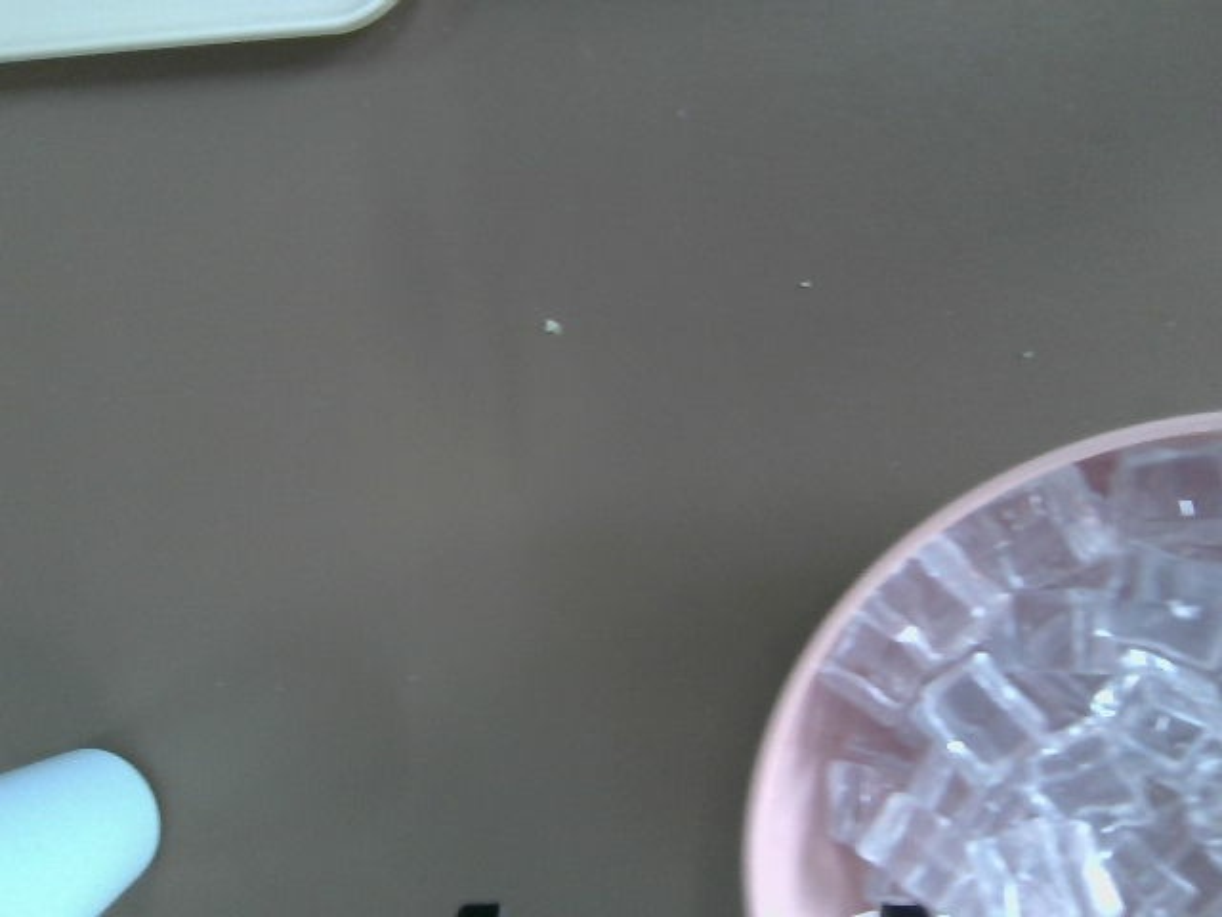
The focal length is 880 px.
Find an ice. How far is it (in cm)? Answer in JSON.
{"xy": [1045, 530], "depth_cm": 20.3}
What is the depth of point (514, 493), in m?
0.31
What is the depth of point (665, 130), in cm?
28.5
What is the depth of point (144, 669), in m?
0.35
